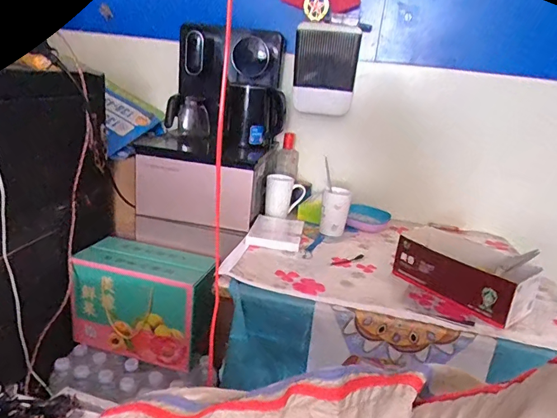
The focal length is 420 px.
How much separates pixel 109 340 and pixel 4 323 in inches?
9.38

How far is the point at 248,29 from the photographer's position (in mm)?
1149

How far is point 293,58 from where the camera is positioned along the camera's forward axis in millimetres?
1106

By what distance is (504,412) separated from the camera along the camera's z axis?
0.767ft

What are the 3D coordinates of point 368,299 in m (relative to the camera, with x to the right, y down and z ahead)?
(0.176, 0.176, 0.827)

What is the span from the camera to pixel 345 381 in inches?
13.17

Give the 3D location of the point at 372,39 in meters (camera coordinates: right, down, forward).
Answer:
(0.250, -0.449, 1.128)

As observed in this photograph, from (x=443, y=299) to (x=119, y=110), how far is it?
986mm

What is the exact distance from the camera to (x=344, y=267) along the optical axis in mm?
946

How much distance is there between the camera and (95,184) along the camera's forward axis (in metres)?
1.042

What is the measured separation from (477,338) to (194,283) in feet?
1.904

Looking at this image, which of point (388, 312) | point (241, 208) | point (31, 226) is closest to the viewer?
point (388, 312)

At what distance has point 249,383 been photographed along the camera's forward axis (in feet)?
2.685

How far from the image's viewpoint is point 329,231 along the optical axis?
110.9cm

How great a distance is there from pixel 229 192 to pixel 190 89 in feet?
1.045

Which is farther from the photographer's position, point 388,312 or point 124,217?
point 124,217

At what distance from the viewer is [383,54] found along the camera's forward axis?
112.2 centimetres

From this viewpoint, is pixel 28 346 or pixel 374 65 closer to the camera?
pixel 28 346

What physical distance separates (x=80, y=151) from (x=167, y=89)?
1.155 ft

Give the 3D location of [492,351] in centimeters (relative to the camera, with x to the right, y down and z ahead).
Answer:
(37.2, 24.7, 73.8)

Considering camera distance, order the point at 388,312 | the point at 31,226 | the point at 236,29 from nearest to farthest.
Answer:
the point at 388,312
the point at 31,226
the point at 236,29

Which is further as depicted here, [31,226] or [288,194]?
[288,194]

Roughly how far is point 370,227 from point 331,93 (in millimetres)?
384
